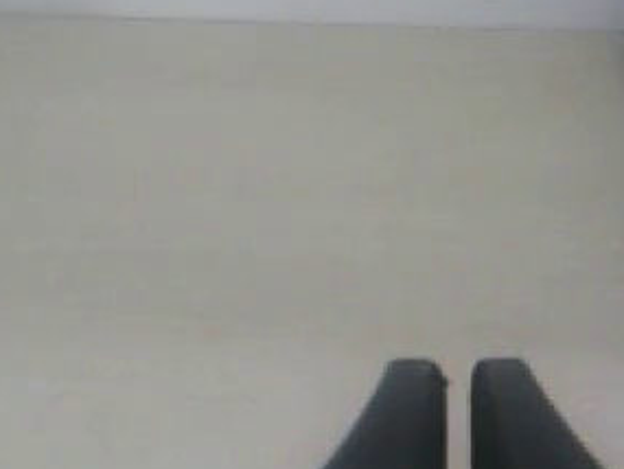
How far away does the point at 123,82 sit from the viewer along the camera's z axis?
0.597m

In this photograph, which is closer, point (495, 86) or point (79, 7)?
point (495, 86)

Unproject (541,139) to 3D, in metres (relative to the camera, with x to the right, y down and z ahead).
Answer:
(0.119, -0.049, 0.548)

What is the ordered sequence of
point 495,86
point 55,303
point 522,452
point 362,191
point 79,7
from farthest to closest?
point 79,7
point 495,86
point 362,191
point 55,303
point 522,452

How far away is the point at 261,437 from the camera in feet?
1.248

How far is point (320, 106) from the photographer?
57.5 centimetres

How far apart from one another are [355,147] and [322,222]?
0.223 ft

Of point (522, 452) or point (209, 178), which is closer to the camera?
point (522, 452)

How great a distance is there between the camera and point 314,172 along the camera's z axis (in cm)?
52.2

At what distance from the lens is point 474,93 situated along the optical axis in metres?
0.591

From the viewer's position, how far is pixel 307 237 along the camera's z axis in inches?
18.82

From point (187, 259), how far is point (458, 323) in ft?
0.390

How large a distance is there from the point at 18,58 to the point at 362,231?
24.7cm

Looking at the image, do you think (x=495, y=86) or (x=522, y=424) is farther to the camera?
(x=495, y=86)

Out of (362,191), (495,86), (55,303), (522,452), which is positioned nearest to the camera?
(522,452)

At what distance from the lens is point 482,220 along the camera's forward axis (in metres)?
0.488

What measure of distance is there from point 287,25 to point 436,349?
0.306m

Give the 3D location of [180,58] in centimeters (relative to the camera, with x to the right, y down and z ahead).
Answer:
(-7.3, -10.0, 62.3)

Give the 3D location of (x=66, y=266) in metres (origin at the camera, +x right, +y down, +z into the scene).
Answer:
(-0.099, 0.013, 0.462)

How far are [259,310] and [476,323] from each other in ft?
0.283

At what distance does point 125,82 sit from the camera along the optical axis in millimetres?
597

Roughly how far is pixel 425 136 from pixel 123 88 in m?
0.164

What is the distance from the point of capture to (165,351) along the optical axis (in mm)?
418
